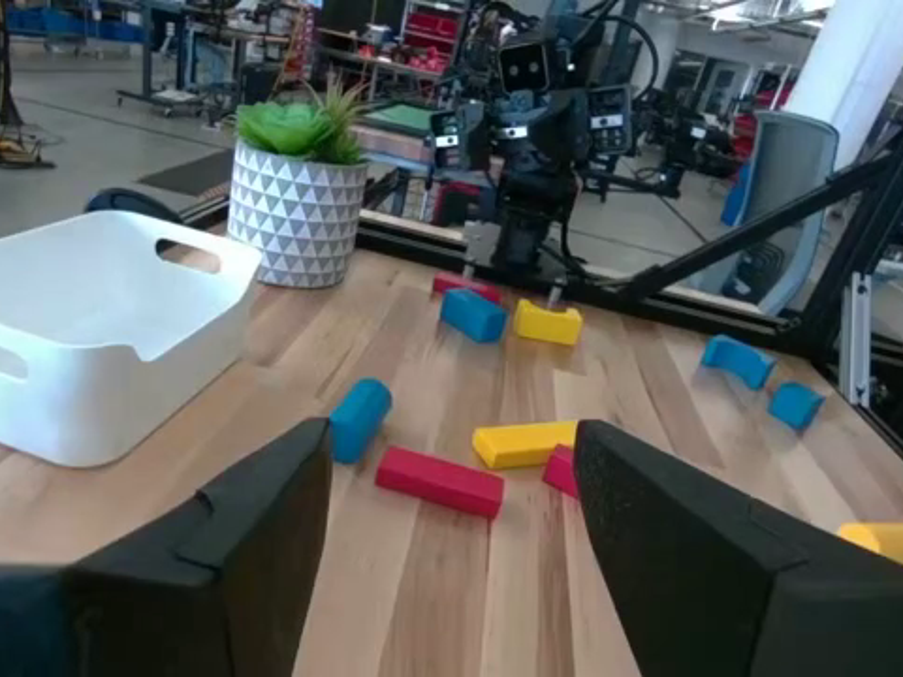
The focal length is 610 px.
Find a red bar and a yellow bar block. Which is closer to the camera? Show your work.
Red bar: at (414, 472), depth ≈ 36.7 cm
Yellow bar block: at (544, 326), depth ≈ 61.1 cm
Comparison: 36.7 < 61.1
Answer: red bar
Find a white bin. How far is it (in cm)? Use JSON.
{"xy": [59, 365], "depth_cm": 29.7}
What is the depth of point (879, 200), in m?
0.641
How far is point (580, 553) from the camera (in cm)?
35.1
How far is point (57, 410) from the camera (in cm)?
31.3
